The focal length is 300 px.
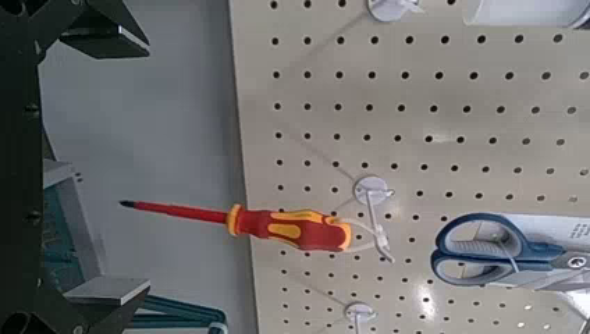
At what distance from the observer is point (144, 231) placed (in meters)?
0.411

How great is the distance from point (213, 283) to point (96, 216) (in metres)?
0.186

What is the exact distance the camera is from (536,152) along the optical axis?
0.277 metres

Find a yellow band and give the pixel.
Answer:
(284, 226)

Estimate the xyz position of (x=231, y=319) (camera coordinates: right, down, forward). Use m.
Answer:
(-0.100, 0.229, 0.462)

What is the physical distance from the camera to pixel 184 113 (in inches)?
13.17

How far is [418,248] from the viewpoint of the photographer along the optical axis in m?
0.335

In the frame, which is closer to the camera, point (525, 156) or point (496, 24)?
point (496, 24)

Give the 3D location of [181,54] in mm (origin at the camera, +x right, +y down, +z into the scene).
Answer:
(-118, -119, 309)

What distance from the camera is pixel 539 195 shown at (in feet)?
0.964

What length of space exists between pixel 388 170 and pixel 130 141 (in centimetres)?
29.8

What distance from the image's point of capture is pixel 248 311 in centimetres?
45.0

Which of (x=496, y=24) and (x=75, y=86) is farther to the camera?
(x=75, y=86)

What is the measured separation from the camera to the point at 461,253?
22.7 cm

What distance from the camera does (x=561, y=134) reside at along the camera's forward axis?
0.269 m

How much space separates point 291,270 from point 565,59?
0.335 meters

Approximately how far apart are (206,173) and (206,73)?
0.383 ft
